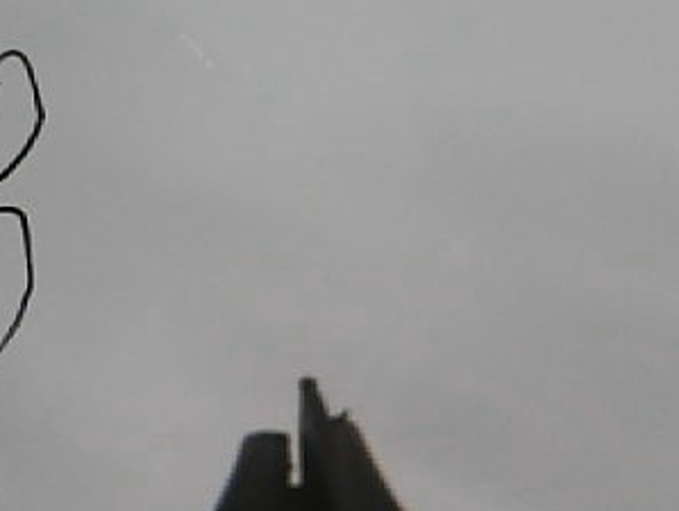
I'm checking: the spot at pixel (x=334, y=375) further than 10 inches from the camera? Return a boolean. True
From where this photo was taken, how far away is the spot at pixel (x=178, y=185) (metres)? Around 0.412 metres.
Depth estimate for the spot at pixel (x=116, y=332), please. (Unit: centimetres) I'd say 42.8 centimetres.
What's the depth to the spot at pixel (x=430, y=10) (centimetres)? That's 36.6 centimetres.
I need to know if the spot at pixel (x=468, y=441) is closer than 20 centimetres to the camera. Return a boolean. False
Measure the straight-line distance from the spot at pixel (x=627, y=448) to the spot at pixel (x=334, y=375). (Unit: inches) Approximately 3.9 inches.
